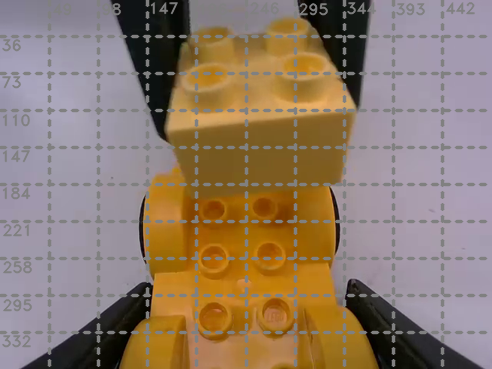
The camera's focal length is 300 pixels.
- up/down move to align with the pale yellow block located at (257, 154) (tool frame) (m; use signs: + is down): -0.05
